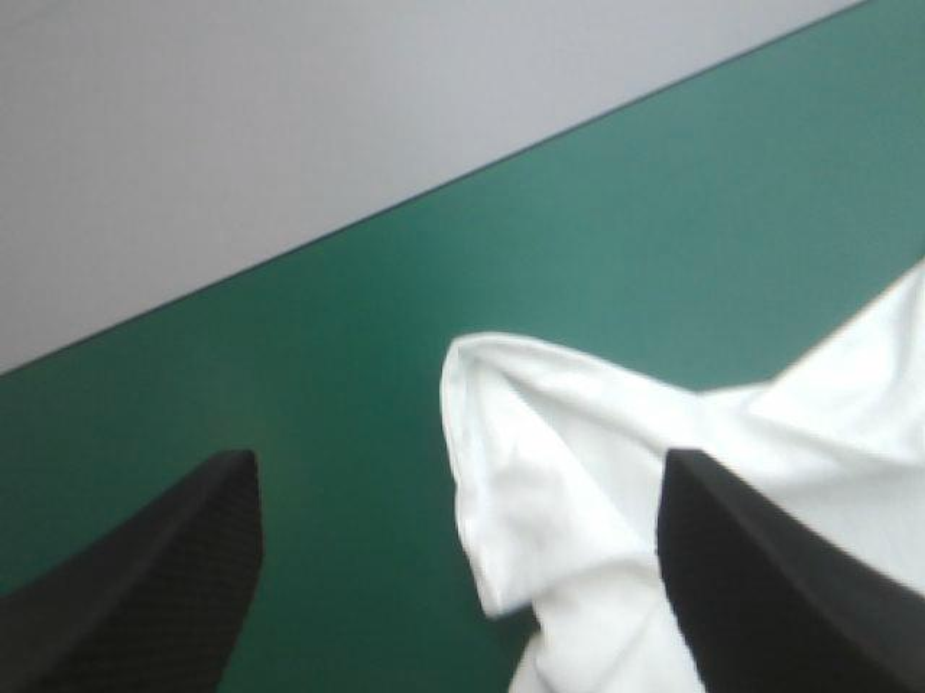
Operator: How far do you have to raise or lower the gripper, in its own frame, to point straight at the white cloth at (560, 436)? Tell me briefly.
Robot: You'd move 95 mm down.
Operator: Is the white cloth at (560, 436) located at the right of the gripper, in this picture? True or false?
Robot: true
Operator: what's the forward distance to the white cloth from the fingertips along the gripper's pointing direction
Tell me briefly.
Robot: Roughly 180 mm ahead of the tips.
